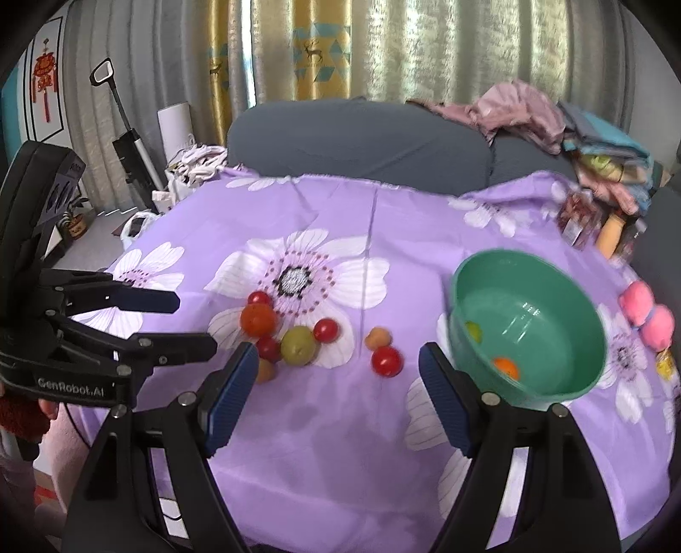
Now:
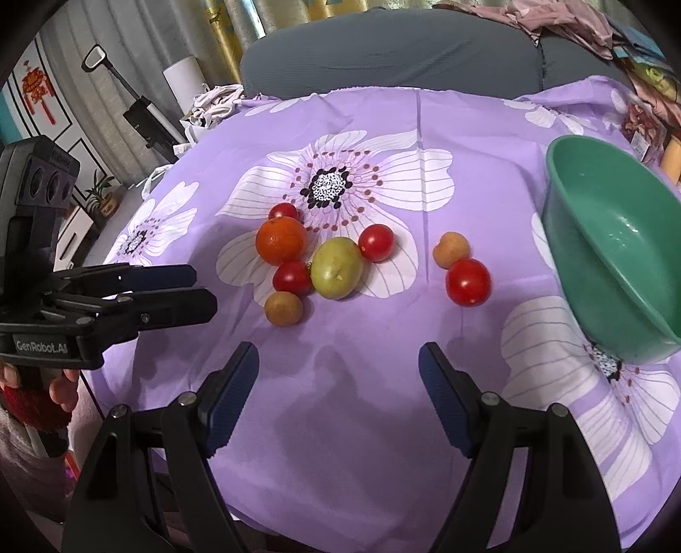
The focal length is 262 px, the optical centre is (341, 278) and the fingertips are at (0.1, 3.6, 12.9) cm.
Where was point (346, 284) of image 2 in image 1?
[304, 358]
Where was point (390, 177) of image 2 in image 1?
[341, 280]
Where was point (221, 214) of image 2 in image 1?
[210, 290]
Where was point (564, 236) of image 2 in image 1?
[458, 332]
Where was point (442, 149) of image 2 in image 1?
[383, 258]
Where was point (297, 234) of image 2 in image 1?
[270, 318]
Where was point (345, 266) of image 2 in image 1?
[304, 347]
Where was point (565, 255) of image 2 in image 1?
[455, 345]
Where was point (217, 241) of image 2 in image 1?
[207, 314]
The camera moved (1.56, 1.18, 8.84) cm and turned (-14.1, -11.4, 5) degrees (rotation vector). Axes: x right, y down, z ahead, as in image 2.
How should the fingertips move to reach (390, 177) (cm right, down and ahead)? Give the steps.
Same point in image 1: (341, 280)
Lens distortion: too large to triangulate
Depth: about 22.3 cm
Right of the camera: about 4.5 cm
Down from the camera: about -9.3 cm
From the fingertips = (right, down, depth) - fingertips = (4.5, -9.3, 22.3) - (0.1, 3.6, 12.9) = (4.4, -12.9, 9.4) cm
Between the fingers? no
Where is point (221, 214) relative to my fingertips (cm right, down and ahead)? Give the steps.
Same point in image 1: (210, 290)
Lens distortion: large, but it has little effect on this depth
With the camera's turn undone = (210, 290) rotated by (14.1, 11.4, -5) degrees = (268, 235)
Parallax in x = 268 - 221 = 47 px
Pixels from centre = 268 - 341 = -73 px
Depth = (focal length * move right - pixels from centre * move ahead) / parallax = (262 * 1.56 - (-73) * 8.84) / 47 = (408.72 - (-645.32)) / 47 = 1054.04 / 47 = 22.4 cm
Right of the camera: about -11.4 cm
Down from the camera: about -6.0 cm
From the fingertips = (right, down, depth) - fingertips = (-11.4, -6.0, 22.4) - (0.1, 3.6, 12.9) = (-11.5, -9.6, 9.5) cm
Between the fingers? no
